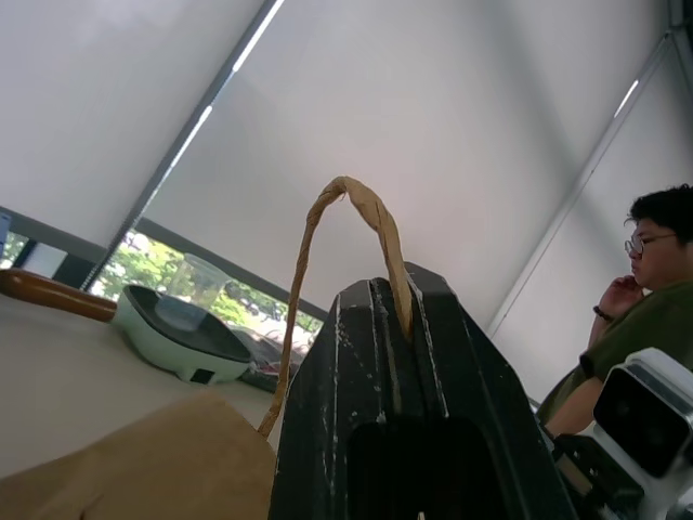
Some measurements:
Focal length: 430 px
Q1. Given the spot at 69,56 and the spot at 362,59, return the one farther from the camera. Tell me briefly.
A1. Farther: the spot at 362,59

Q2. Could you work out the distance between the spot at 69,56 and the spot at 271,116? Tell me briefly.
A2. About 0.365 m apart.

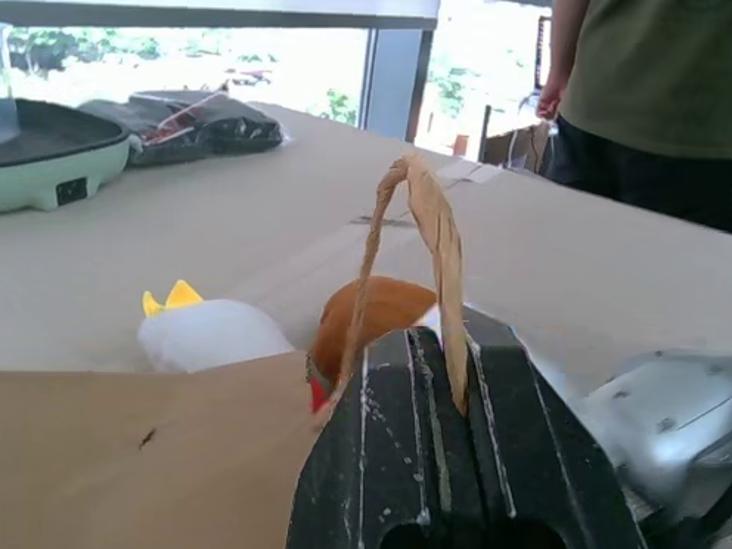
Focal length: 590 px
Q3. Given the spot at 700,161 and the spot at 158,160, return the one farther from the camera. Tell me briefly.
A3. Farther: the spot at 700,161

Q4. Could you work out the distance between the spot at 648,64 and the spot at 310,148? Tell me briefly.
A4. About 0.566 m apart.

